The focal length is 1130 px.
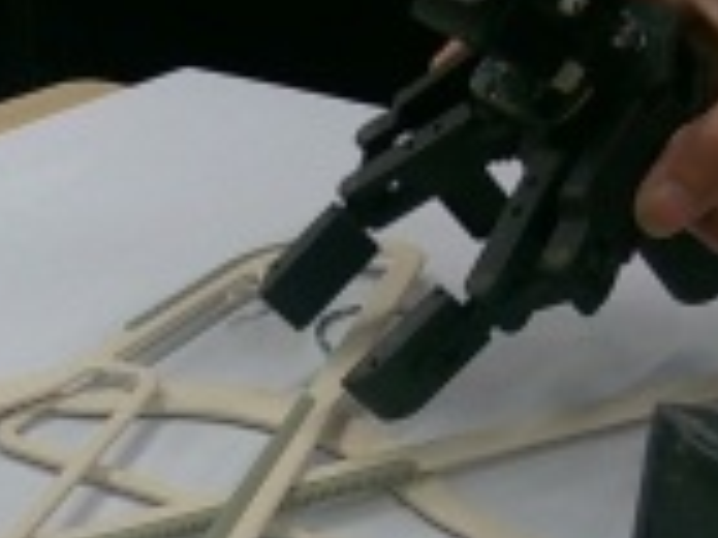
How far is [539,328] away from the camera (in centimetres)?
44.4

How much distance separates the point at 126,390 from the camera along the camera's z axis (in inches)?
14.87

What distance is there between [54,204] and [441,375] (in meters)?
0.254

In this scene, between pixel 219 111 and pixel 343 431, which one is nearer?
pixel 343 431

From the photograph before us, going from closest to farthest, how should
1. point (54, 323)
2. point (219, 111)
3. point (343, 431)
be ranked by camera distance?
point (343, 431)
point (54, 323)
point (219, 111)

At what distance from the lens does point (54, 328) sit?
412 millimetres

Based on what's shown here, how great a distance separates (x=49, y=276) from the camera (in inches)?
17.72

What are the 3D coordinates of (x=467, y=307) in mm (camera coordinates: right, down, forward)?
(29, 12, 330)

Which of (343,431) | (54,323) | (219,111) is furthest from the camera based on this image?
(219,111)

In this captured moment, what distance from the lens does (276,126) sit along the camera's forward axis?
633 millimetres

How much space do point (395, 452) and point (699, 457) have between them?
257 mm

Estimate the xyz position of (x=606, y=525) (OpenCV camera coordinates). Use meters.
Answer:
(0.069, 0.074, 0.335)

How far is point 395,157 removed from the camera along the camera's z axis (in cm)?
37.8

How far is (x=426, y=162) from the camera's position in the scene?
37.3 centimetres

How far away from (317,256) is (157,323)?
76mm

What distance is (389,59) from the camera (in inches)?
46.16

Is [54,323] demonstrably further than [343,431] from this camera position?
Yes

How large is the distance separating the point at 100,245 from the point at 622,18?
0.239 meters

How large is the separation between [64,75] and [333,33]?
1.364 ft

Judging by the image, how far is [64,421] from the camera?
357 mm

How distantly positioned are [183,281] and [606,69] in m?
0.192

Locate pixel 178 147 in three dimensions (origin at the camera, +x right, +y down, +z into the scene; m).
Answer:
(-0.097, -0.064, 0.596)
